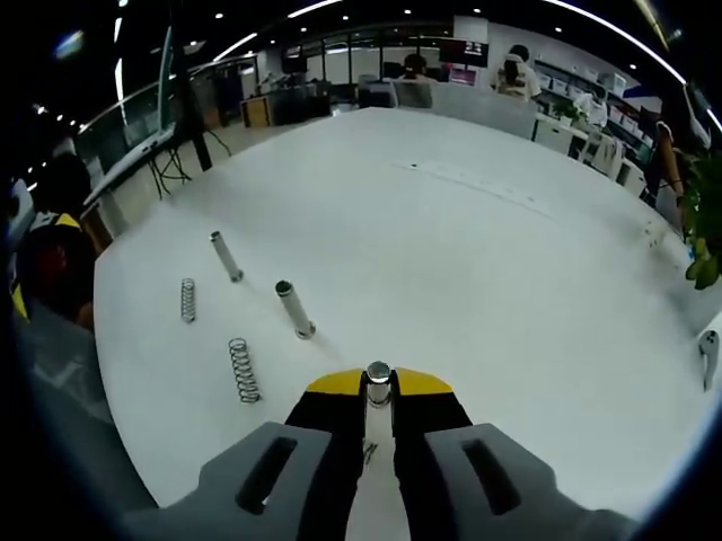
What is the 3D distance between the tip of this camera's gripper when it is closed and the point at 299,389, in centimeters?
6.7

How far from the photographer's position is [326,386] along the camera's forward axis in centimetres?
8.9

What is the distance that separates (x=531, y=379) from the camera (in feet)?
0.469

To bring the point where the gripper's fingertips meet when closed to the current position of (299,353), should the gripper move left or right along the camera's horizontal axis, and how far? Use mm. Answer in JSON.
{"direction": "left", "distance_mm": 59}

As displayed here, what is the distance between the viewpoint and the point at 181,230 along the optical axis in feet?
1.001

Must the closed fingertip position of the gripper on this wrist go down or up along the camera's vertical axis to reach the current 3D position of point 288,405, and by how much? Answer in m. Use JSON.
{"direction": "down", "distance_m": 0.037}

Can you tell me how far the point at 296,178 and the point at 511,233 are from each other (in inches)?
13.94

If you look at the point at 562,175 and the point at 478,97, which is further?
the point at 478,97

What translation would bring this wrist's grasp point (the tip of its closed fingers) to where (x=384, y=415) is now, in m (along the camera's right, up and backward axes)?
(0.005, -0.038, -0.013)

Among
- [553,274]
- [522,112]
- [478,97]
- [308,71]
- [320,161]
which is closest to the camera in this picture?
[553,274]

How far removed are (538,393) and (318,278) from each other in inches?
8.72

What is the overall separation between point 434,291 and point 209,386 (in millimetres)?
215

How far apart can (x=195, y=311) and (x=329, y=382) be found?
19.4cm

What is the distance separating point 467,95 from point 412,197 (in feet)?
2.820

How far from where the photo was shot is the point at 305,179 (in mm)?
383

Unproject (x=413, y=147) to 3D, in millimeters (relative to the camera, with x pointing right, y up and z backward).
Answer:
(100, 277, -500)

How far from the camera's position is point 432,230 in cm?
27.3

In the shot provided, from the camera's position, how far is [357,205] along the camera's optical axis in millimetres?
316

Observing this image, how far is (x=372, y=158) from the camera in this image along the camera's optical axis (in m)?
0.444

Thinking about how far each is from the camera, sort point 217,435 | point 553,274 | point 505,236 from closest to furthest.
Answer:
1. point 217,435
2. point 553,274
3. point 505,236

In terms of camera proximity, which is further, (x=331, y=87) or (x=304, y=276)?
(x=331, y=87)

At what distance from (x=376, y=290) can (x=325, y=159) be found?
35.0 centimetres

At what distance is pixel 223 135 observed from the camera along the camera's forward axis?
173.96 inches

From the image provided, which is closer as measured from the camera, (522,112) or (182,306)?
(182,306)

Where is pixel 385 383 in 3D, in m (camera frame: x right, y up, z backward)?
(0.008, -0.060, -0.112)

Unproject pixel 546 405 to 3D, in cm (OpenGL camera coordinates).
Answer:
(13.8, -10.8, -12.5)

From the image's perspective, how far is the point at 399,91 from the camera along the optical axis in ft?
6.231
